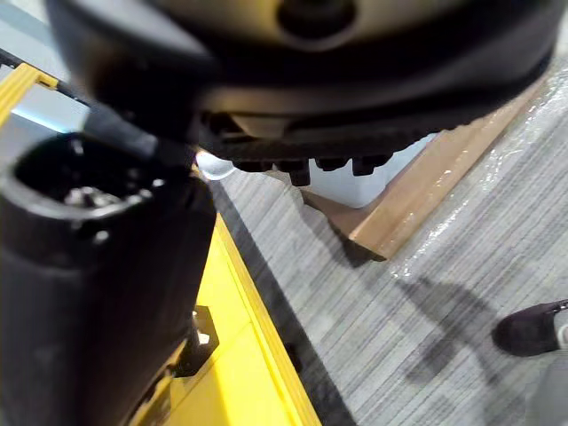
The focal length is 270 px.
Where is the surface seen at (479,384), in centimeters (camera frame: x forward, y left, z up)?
(48.7, -34.4, -30.1)

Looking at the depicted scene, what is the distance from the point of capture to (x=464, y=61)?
0.046 meters

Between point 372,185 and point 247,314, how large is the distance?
0.382 meters

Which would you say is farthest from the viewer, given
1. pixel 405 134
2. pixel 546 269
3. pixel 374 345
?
pixel 374 345

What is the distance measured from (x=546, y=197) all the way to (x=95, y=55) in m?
0.690

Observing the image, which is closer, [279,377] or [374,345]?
[279,377]

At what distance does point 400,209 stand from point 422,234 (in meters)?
0.089

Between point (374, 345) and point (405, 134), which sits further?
point (374, 345)

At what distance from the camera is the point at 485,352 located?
0.497 meters

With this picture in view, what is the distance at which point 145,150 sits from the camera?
50mm

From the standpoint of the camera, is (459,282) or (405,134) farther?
(459,282)

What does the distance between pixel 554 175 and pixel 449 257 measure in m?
0.243

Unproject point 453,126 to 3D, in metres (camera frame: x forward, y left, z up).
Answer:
(0.064, -0.039, 0.022)

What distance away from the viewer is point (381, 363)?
60.0cm

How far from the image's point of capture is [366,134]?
0.063 m

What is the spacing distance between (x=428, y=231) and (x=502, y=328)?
0.744 ft

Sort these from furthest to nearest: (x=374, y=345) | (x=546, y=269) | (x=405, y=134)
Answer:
(x=374, y=345) > (x=546, y=269) > (x=405, y=134)

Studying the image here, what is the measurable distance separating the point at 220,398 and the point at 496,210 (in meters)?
0.693

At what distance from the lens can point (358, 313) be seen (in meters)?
0.666

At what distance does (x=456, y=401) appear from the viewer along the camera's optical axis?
0.500 meters

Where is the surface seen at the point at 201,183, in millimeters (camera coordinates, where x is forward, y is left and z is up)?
(60, 20, 8)

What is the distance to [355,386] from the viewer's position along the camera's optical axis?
2.031 ft

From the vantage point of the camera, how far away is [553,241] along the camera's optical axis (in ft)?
1.577
